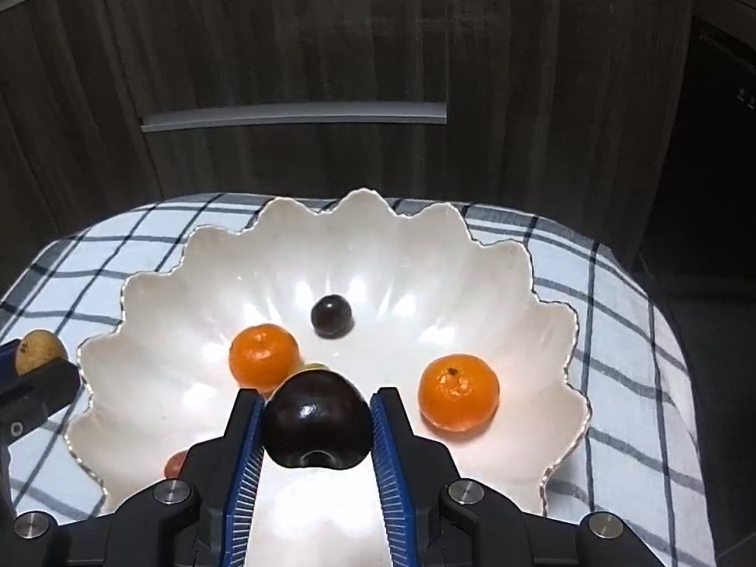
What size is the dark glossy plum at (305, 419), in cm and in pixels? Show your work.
Physical span ≈ 2.6 cm
Edge pixels: (261, 419), (370, 419)
Apparent span = 370 − 261 = 109 px
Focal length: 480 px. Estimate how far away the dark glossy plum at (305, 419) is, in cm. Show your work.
Depth = focal length × physical span ÷ apparent span = 480 × 2.6 ÷ 109 = 11.4 cm
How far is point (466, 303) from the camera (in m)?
0.300
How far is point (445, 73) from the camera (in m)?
0.693
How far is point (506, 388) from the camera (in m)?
0.252
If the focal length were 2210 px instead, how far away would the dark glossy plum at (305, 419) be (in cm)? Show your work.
Depth = focal length × physical span ÷ apparent span = 2210 × 2.6 ÷ 109 = 52.7 cm
